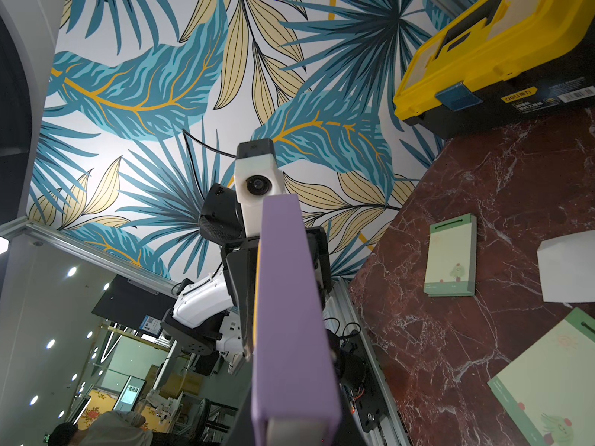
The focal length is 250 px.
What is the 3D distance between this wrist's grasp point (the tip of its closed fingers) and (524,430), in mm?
387

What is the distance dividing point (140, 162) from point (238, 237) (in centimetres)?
54.4

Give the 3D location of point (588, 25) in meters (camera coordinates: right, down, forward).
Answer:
(0.353, -0.224, 0.309)

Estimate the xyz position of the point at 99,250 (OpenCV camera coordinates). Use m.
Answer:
(-0.611, 0.078, 0.759)

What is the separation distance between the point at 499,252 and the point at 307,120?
0.499 m

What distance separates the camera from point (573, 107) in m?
0.405

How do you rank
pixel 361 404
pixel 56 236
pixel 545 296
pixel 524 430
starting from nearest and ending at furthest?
pixel 361 404, pixel 524 430, pixel 545 296, pixel 56 236

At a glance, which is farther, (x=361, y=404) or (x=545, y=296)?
(x=545, y=296)

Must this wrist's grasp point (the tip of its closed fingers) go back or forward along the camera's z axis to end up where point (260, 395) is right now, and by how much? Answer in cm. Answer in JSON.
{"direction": "back", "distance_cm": 4.1}

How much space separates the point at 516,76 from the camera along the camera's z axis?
1.277ft

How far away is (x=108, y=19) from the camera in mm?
555

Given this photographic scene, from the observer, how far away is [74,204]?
705 millimetres

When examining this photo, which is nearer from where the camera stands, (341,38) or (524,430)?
(524,430)

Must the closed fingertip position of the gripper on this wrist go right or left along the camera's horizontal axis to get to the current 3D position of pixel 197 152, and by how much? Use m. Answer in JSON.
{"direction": "left", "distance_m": 0.273}

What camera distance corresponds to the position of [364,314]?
0.677 m

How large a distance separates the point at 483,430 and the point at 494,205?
13.29 inches

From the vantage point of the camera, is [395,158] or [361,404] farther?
[395,158]

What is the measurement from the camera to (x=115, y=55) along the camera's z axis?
580mm

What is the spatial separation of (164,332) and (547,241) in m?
0.629

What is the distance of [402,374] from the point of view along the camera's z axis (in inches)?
19.63

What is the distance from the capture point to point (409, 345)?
0.510 metres

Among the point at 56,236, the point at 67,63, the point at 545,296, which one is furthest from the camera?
the point at 56,236

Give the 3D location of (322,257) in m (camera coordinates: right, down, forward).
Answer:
(0.024, 0.031, 0.245)

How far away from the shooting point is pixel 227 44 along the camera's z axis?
595 millimetres

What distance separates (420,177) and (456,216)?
0.248 meters

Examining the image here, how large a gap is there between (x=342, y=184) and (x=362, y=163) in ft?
0.258

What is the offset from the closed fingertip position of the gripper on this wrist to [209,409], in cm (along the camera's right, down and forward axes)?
(-103.2, 197.3, 283.4)
